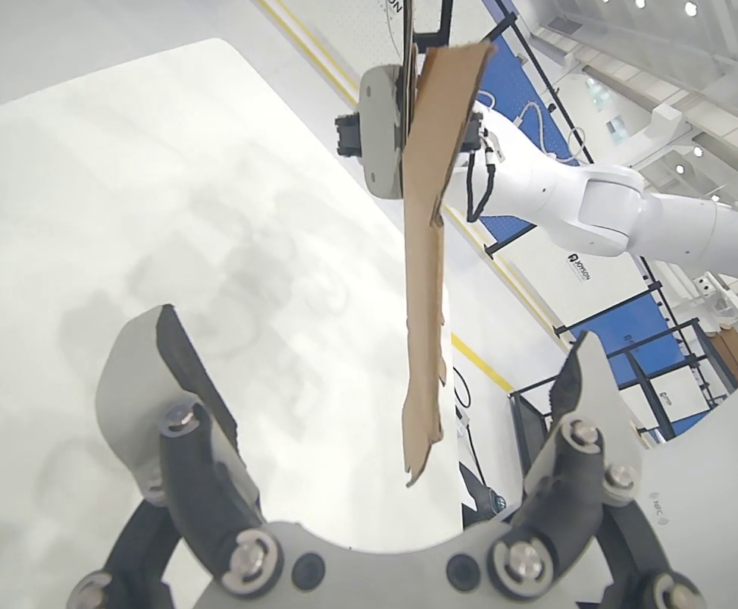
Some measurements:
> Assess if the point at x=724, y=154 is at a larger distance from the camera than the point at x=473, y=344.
Yes
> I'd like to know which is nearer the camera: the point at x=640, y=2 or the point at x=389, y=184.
The point at x=389, y=184
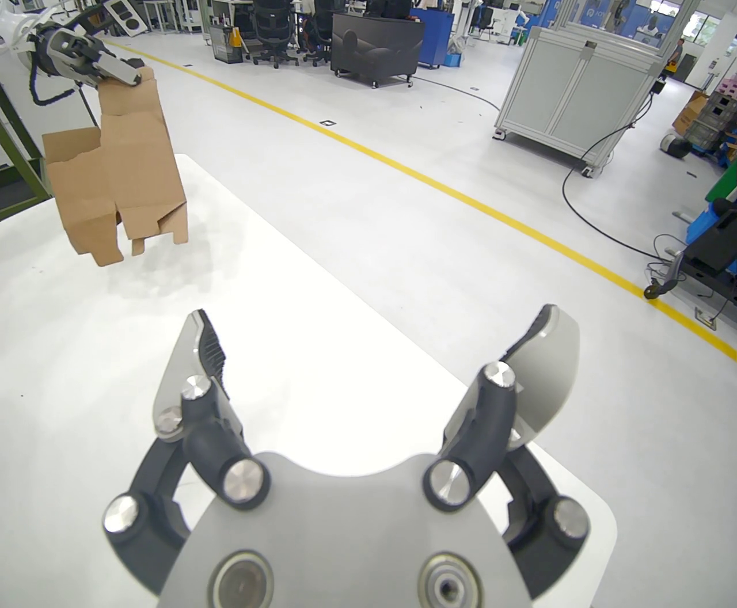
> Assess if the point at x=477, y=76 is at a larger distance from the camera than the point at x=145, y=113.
Yes
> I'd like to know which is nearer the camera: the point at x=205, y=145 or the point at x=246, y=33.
The point at x=205, y=145
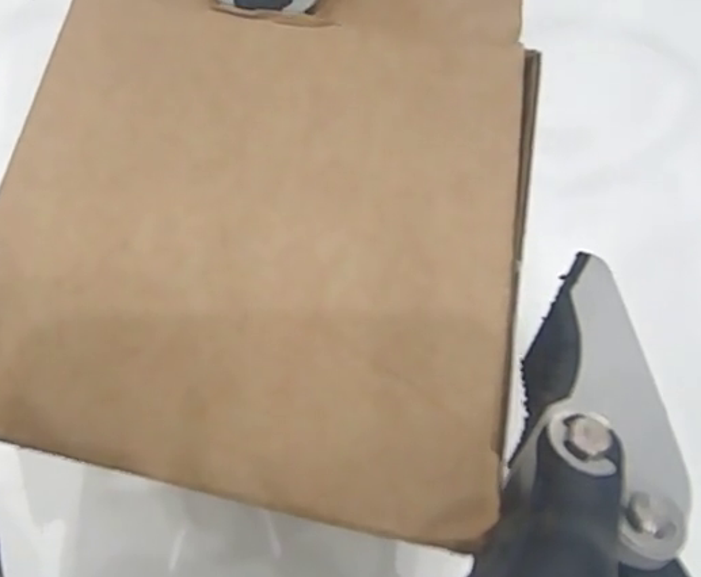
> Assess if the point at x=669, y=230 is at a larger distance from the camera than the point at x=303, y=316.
Yes
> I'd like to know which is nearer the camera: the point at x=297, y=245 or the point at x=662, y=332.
The point at x=297, y=245
